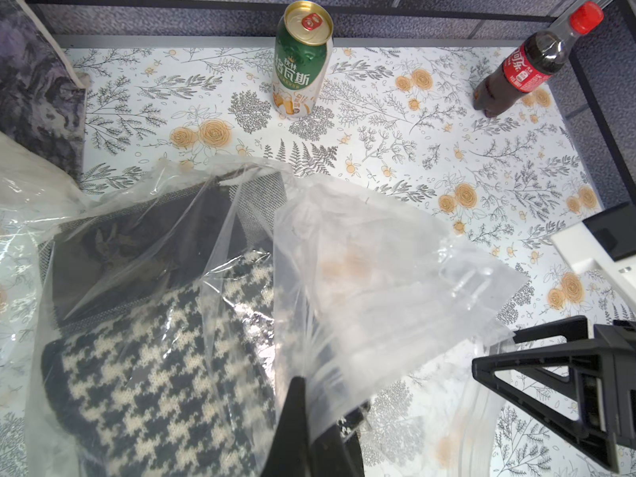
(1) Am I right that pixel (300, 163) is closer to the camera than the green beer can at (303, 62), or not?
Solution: No.
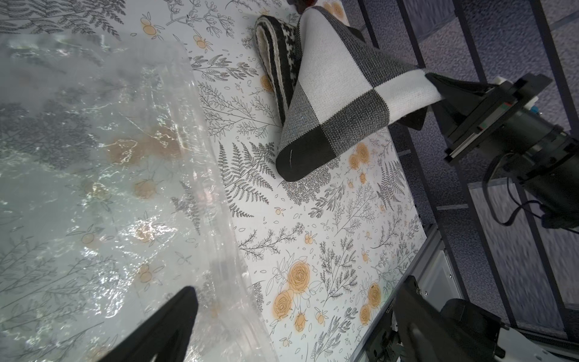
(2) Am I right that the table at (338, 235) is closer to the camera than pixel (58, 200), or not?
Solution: No.
